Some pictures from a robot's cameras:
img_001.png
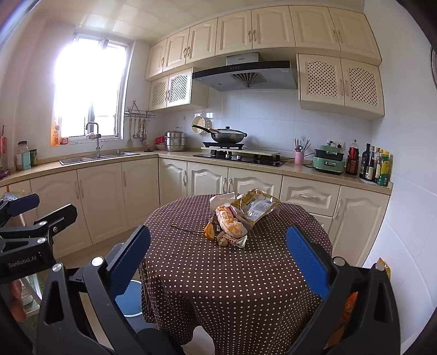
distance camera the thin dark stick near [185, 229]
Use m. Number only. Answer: 0.449
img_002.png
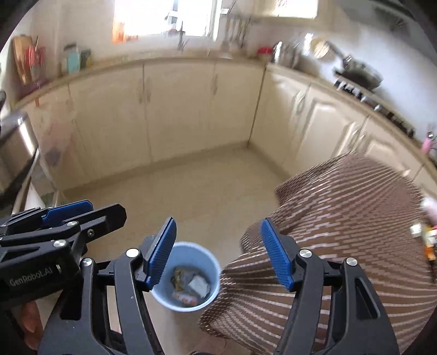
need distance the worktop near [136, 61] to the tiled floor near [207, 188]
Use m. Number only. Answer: 0.900
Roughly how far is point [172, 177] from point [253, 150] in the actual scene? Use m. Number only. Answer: 0.758
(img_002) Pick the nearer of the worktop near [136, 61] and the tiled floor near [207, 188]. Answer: worktop
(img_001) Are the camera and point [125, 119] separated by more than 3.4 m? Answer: no
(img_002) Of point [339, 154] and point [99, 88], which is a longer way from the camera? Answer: point [339, 154]
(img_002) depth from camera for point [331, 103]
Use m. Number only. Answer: 0.717
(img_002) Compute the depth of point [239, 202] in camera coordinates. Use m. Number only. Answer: 1.061
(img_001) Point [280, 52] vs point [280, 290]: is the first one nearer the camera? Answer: no
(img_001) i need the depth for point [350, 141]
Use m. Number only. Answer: 1.168
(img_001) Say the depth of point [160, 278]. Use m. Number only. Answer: 0.274
